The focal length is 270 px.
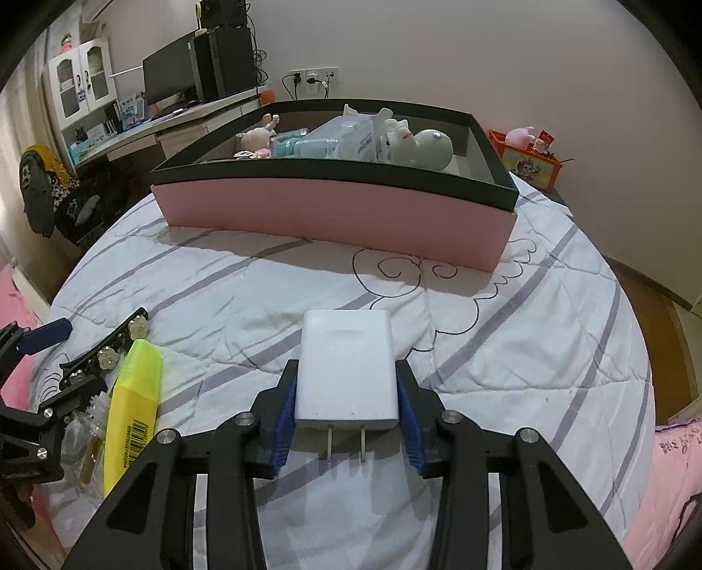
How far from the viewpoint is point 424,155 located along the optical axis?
0.693 ft

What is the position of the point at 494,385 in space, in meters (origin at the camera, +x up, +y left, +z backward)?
(-0.039, -0.069, -0.108)

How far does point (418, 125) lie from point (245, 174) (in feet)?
0.795

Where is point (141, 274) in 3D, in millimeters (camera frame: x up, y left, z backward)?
(20, 157, -164)

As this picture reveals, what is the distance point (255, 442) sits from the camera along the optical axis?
68 millimetres

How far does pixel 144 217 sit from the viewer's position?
21.9 cm

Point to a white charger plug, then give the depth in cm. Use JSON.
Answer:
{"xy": [346, 368], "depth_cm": 10.1}

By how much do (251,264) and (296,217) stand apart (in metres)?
0.042

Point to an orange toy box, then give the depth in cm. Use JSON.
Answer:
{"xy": [531, 162], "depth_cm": 81.2}

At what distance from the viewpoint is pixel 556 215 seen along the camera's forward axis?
198mm

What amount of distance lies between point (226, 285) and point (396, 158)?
0.175 m

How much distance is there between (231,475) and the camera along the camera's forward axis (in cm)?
5.1

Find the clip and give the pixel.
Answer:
(105, 350)

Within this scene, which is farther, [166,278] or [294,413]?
[166,278]

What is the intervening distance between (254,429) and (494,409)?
9.9 cm

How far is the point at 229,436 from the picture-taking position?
0.065 m

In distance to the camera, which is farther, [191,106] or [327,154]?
[191,106]

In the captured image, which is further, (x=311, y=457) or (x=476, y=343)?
(x=476, y=343)

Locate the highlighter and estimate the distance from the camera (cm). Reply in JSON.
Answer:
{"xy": [131, 394], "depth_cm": 9.2}

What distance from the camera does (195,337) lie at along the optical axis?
130 mm

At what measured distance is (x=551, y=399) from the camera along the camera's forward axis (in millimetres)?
98
